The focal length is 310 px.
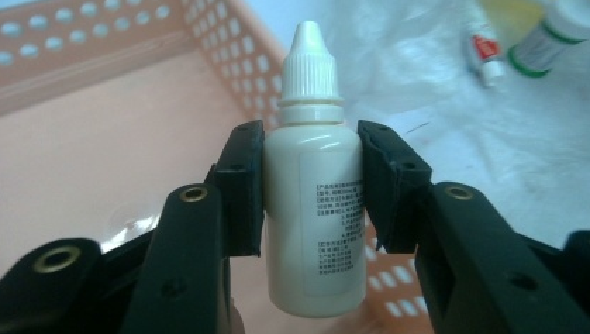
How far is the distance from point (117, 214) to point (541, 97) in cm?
34.1

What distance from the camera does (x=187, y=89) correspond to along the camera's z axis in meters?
0.226

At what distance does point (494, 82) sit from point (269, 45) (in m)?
0.212

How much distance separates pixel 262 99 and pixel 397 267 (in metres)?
0.113

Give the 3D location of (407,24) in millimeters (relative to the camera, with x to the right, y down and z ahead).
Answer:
(104, -131, 280)

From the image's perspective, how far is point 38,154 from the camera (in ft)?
0.633

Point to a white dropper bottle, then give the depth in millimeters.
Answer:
[316, 188], 76 millimeters

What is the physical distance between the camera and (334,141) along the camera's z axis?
0.254 feet

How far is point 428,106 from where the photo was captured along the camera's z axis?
0.245m

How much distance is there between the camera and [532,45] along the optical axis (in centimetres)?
25.7

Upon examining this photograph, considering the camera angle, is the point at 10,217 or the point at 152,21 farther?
the point at 152,21

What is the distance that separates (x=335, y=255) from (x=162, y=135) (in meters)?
0.168

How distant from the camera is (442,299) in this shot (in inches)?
2.37

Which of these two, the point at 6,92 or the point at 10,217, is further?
the point at 6,92

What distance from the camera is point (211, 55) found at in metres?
0.220

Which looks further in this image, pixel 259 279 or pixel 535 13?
pixel 535 13

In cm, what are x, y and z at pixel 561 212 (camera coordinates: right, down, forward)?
(19.0, 3.2, 21.7)

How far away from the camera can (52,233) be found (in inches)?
6.85
